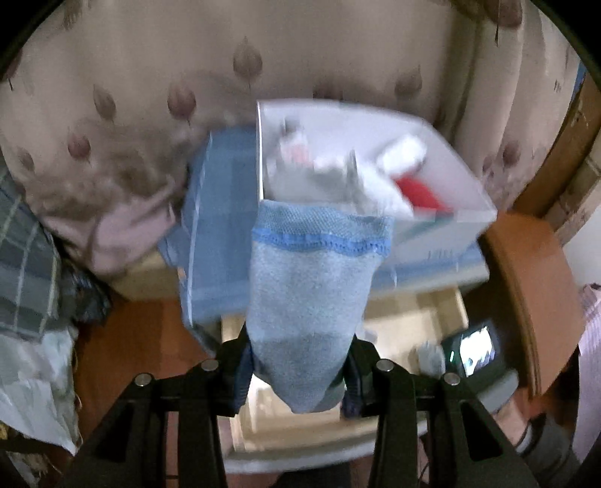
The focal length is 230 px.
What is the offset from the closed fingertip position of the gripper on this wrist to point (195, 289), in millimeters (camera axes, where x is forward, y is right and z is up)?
(119, -118, -2)

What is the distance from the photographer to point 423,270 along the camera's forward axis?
0.287 meters

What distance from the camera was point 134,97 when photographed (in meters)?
0.255

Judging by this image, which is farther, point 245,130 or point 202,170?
point 245,130

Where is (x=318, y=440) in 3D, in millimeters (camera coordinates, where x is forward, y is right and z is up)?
(226, 27, -231)

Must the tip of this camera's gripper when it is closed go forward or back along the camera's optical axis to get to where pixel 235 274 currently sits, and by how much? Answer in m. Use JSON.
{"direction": "forward", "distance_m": 0.132}

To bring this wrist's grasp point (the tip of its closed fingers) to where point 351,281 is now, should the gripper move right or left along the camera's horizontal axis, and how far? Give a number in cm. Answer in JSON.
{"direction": "right", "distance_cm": 2.0}

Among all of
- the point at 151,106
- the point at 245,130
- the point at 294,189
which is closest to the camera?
the point at 294,189

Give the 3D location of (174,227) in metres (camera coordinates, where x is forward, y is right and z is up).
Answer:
(0.520, -0.310, 0.079)

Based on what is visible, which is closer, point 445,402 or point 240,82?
point 445,402

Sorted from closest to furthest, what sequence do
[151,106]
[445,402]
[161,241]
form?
[445,402]
[151,106]
[161,241]

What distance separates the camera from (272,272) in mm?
85

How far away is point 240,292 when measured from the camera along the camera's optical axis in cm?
25.1

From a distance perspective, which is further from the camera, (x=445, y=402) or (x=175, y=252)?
(x=175, y=252)

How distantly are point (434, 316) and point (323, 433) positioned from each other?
0.317 metres

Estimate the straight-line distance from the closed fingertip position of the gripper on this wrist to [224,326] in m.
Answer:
0.204

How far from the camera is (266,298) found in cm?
8.8

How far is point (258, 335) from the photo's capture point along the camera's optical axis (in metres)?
0.091

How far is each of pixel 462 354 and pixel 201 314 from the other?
0.323 metres

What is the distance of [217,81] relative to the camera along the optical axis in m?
0.308

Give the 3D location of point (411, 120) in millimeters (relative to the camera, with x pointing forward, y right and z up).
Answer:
(314, 199, 241)

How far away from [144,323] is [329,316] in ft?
2.586

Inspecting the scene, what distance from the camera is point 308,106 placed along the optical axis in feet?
0.957

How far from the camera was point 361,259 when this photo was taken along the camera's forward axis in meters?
0.081

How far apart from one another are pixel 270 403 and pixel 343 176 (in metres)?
0.333

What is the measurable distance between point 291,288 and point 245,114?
450 mm

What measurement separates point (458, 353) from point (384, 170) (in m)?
0.300
